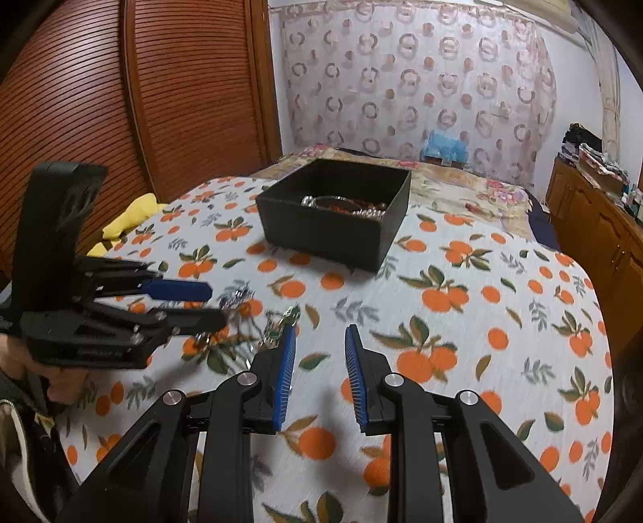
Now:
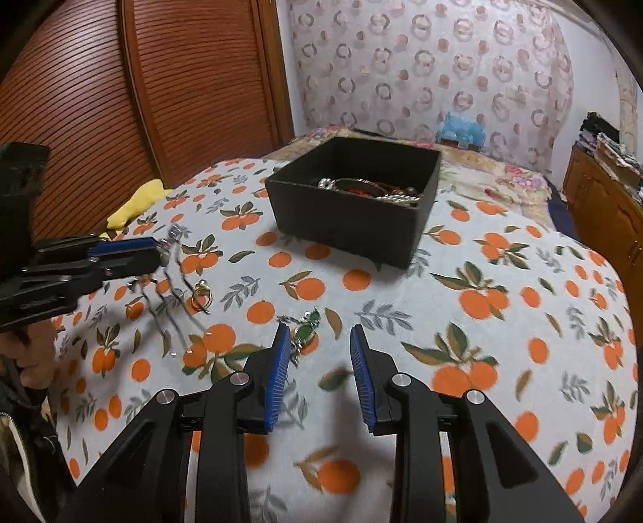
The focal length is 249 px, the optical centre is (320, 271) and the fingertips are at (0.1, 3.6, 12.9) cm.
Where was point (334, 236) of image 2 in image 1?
[314, 246]
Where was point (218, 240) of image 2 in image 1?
[213, 250]
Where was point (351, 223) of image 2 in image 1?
[328, 233]
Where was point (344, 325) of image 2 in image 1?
[321, 318]
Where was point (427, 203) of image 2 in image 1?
[397, 217]
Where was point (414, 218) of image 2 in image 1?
[382, 229]
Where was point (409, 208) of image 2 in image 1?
[379, 221]
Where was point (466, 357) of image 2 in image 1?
[428, 343]
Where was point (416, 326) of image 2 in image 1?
[383, 318]
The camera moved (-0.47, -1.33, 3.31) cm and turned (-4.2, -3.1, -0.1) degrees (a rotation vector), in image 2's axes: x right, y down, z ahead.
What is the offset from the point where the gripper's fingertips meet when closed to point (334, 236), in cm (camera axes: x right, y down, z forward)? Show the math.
Same point in image 1: (314, 246)
Lens distortion: small
Without the rotation = (314, 246) rotated by (4.2, 3.1, 0.1) degrees = (328, 227)
Disparity in y = 227 - 236 = -9 px, too small to triangulate
Depth by eye: about 20.0 cm
Right of the camera = (x - centre x) * depth / focal length = (334 - 320) * 20.0 / 249 = 1.1 cm
Down from the camera = (y - centre y) * depth / focal length = (236 - 271) * 20.0 / 249 = -2.8 cm
From the fingertips = (right, down, depth) - fingertips = (1.1, -2.8, 20.0) - (0.1, 3.6, 12.9) = (1.0, -6.4, 7.1) cm
Between the fingers? no
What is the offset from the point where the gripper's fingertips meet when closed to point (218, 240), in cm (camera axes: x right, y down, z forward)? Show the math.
Same point in image 1: (213, 250)
Lens distortion: too large to triangulate
Depth by eye: about 24.1 cm
Right of the camera: about -10.5 cm
Down from the camera: about -3.2 cm
From the fingertips = (right, down, depth) - fingertips = (-10.5, -3.2, 24.1) - (0.1, 3.6, 12.9) = (-10.6, -6.8, 11.2) cm
Between the fingers? no
